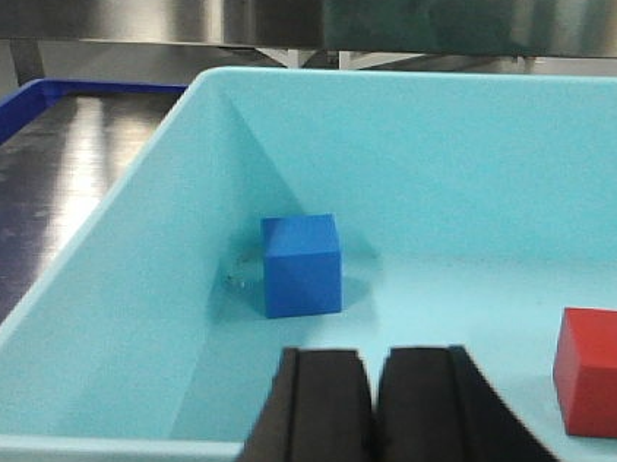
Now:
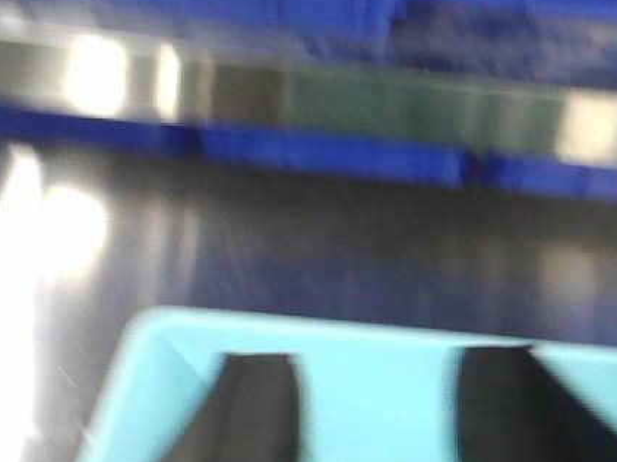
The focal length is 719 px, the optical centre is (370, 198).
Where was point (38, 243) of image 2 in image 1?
[103, 142]
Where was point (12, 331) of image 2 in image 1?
[79, 187]
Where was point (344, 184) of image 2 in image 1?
hidden
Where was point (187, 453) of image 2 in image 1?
on the gripper
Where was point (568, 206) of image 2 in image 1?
hidden
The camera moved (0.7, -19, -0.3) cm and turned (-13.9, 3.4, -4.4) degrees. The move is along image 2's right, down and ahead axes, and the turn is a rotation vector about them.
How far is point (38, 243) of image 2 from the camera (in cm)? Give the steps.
Same point in image 1: (103, 142)
Lens distortion: small
Without the rotation = (103, 142) rotated by (13.9, -3.4, 4.4) degrees = (49, -69)
Shift in y = -69 - 243 = -312 px
Pixels from centre = -69 - 198 = -267 px
Depth = (focal length * move down - pixels from centre * move ahead) / shift = (719 * (-19) - (-267) * (-0.3)) / (-312) = (-13661 - 80.1) / (-312) = -13741.1 / (-312) = 44.0 cm
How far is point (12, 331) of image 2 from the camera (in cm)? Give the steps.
Same point in image 1: (79, 187)
Lens distortion: small
Without the rotation = (79, 187) rotated by (13.9, -3.4, 4.4) degrees = (24, -20)
Shift in y = -20 - 331 = -351 px
Pixels from centre = -20 - 198 = -218 px
Depth = (focal length * move down - pixels from centre * move ahead) / shift = (719 * (-19) - (-218) * (-0.3)) / (-351) = (-13661 - 65.4) / (-351) = -13726.4 / (-351) = 39.1 cm
